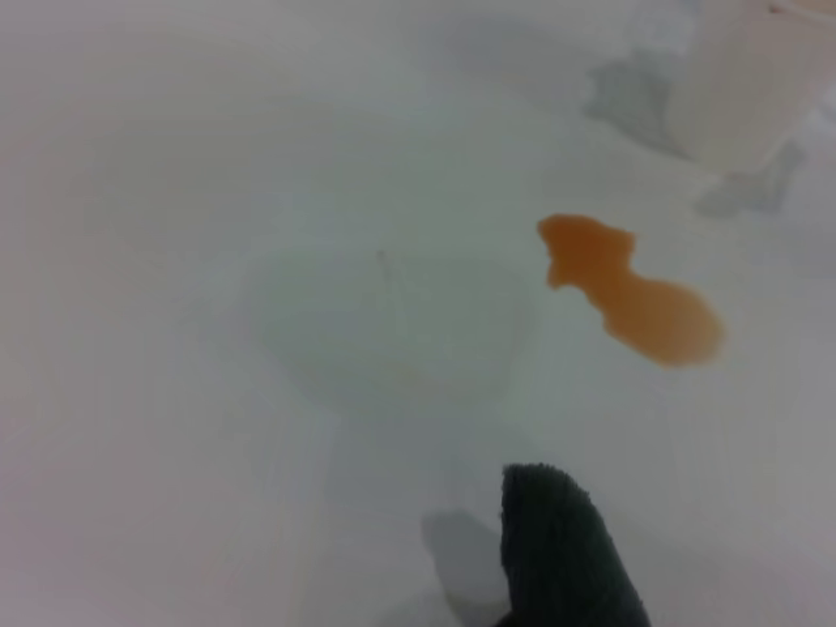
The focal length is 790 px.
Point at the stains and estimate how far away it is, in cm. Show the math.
Pixel: (630, 305)
Edges: (542, 220), (710, 357)
Size in the image = √((710 − 542)² + (357 − 220)²) = 217 px
Actual size ≈ 8.1 cm
Depth = focal length × actual size ÷ size in the image = 790 × 8.1 ÷ 217 = 29.5 cm
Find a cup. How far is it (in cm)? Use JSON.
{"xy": [764, 79], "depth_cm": 31.0}
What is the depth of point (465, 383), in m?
0.262
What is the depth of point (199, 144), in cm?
30.9
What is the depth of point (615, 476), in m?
0.251
